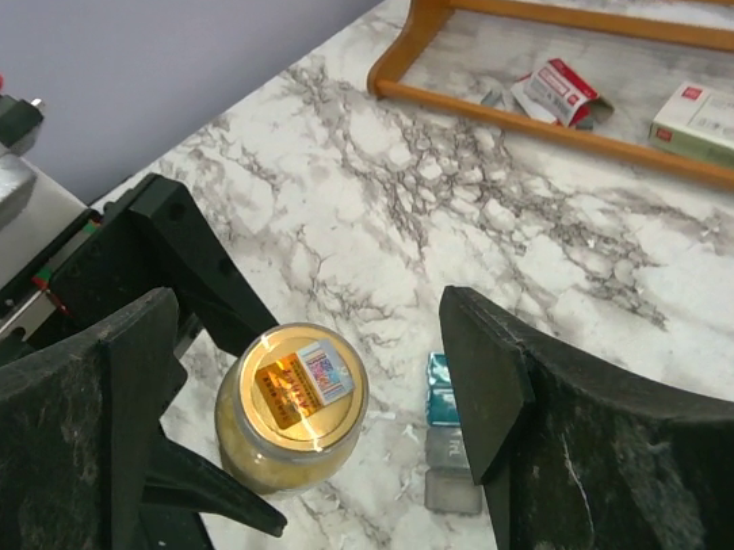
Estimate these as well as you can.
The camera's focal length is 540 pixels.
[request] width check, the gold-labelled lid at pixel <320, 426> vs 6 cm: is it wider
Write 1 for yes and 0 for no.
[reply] 0
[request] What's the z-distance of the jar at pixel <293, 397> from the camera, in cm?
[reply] 15.1 cm
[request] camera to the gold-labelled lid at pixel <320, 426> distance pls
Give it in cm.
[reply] 14.9 cm
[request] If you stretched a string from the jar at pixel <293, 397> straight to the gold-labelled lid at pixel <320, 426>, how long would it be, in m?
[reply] 0.011 m
